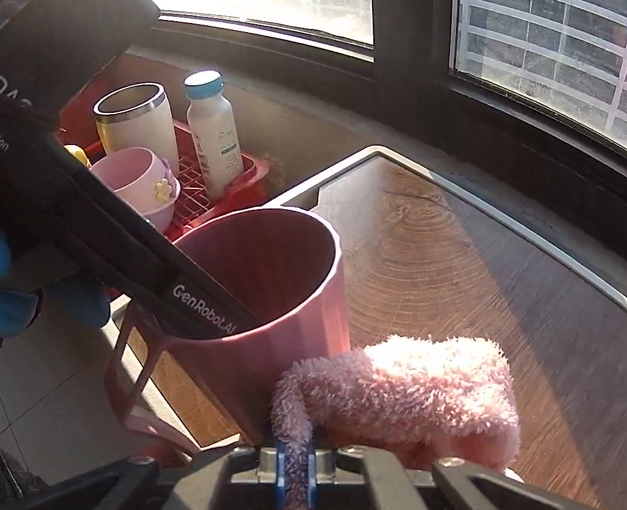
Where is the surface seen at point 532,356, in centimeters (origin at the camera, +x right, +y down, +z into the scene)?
(12.8, 5.5, 23.4)

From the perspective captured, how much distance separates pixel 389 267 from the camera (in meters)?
0.288

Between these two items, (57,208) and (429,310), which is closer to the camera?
(57,208)

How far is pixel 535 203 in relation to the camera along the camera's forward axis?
35.2cm

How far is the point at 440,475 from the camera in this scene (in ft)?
0.261

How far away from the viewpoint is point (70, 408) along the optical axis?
1.587 feet

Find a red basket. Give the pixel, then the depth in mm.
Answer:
(245, 176), 508 mm

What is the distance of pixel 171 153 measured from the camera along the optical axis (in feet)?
1.712

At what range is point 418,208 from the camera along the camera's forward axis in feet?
1.078

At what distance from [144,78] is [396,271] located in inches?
24.87

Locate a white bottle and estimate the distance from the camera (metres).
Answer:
[212,133], 0.465 metres

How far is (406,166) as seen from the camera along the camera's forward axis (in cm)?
36.4

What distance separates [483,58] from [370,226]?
8.63 inches

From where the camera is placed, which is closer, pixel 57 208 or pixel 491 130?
pixel 57 208

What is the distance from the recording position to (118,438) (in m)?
0.456

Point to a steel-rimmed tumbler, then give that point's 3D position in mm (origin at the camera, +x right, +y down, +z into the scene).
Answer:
(136,121), at (-194, -155, 464)

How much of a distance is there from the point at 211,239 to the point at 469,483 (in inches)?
5.29

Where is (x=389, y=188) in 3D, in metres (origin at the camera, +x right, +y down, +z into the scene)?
(0.059, -0.053, 0.347)

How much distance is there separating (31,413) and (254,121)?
477 mm

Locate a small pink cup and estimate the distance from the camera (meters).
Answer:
(136, 182), 0.414 meters

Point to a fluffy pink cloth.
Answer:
(420,393)

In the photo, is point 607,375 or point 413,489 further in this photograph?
point 607,375
